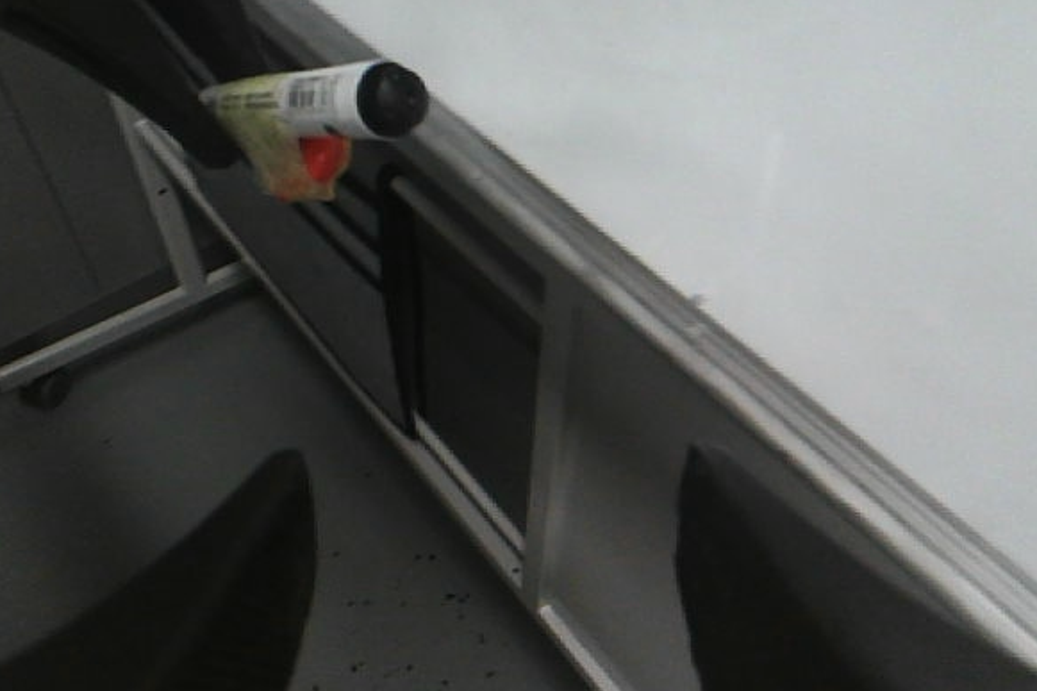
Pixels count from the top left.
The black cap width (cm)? About 1.5 cm across.
